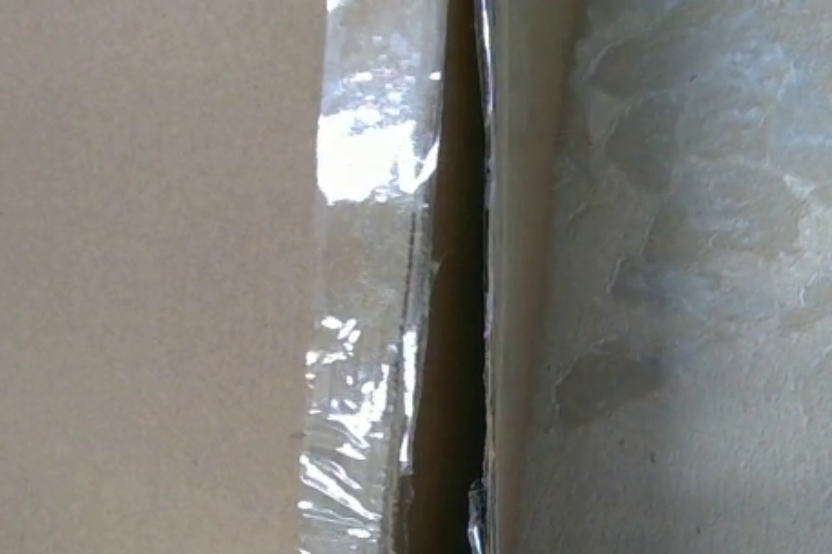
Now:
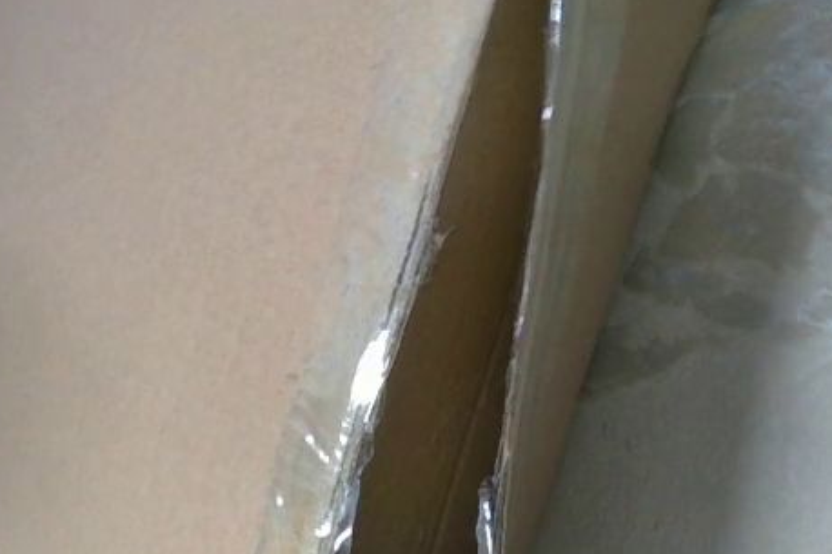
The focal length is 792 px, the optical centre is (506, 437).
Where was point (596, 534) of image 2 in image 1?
[637, 550]
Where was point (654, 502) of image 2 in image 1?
[692, 507]
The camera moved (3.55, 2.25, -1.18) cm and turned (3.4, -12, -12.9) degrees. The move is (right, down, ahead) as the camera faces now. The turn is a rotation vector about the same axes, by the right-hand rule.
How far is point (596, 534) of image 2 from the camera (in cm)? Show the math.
In image 1: (637, 550)
Lens distortion: small
Without the rotation = (637, 550) rotated by (-3.4, 12, 12.9) degrees = (781, 654)
Shift in x = 781 - 596 = 185 px
Pixels from centre = 781 - 506 = 275 px
Depth = (focal length * move right - pixels from centre * move ahead) / shift = (792 * 3.55 - 275 * (-1.18)) / 185 = (2811.6 - (-324.5)) / 185 = 3136.1 / 185 = 17.0 cm
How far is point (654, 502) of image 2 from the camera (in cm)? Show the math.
In image 1: (692, 507)
Lens distortion: small
Without the rotation = (692, 507) rotated by (-3.4, 12, 12.9) degrees = (852, 624)
Shift in x = 852 - 654 = 198 px
Pixels from centre = 852 - 506 = 346 px
Depth = (focal length * move right - pixels from centre * move ahead) / shift = (792 * 3.55 - 346 * (-1.18)) / 198 = (2811.6 - (-408.28)) / 198 = 3219.88 / 198 = 16.3 cm
